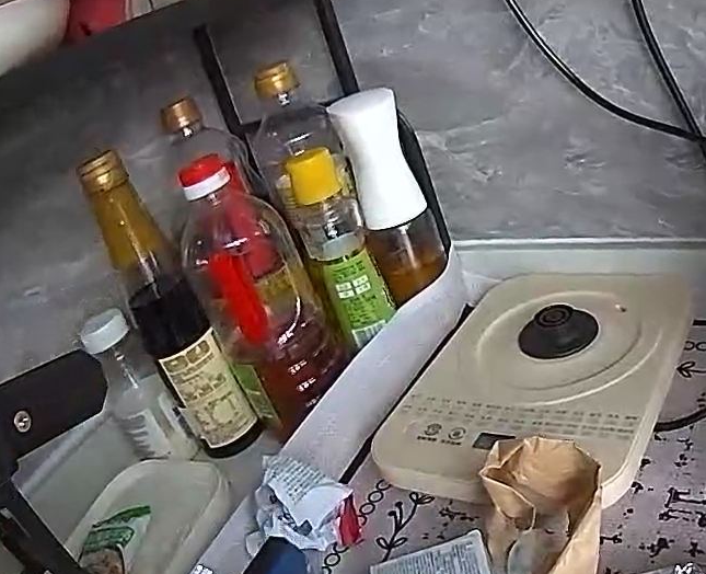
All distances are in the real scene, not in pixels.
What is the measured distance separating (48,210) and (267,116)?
20.0 centimetres

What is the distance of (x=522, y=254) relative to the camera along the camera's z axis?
54.5cm

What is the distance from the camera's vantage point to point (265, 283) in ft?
1.529

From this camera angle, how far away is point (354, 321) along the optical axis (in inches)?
20.58

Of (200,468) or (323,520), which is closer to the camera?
(323,520)

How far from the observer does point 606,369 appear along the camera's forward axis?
0.401m

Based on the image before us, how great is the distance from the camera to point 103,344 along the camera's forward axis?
0.501 metres

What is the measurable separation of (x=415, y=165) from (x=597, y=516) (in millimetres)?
333

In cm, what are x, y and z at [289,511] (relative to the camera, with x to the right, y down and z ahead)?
(-3.9, 12.4, 36.5)

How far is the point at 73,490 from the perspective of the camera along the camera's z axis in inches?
20.46

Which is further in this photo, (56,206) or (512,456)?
(56,206)

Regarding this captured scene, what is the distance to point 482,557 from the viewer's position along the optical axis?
0.319 m

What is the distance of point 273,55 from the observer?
1.947ft

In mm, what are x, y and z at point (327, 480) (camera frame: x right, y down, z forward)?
(-18, 114, 393)

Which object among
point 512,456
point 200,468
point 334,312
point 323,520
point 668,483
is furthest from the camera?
point 334,312

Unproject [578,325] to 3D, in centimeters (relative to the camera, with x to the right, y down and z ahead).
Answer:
(15.5, 2.6, 44.5)

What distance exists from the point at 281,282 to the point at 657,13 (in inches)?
12.33

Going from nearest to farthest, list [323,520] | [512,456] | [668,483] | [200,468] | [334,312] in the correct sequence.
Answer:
[512,456] < [668,483] < [323,520] < [200,468] < [334,312]

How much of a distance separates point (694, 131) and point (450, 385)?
241 millimetres

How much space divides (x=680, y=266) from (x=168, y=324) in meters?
0.382

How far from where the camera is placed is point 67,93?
53.0 centimetres

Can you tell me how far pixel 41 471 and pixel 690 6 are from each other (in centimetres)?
60.0

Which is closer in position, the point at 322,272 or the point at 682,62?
the point at 682,62
